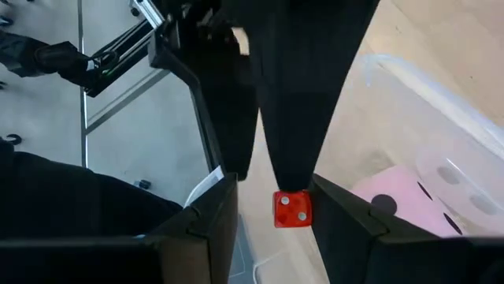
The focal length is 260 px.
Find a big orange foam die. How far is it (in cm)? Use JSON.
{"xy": [291, 203], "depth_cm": 9.2}
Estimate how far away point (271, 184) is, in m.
0.328
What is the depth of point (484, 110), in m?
0.240
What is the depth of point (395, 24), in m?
0.302
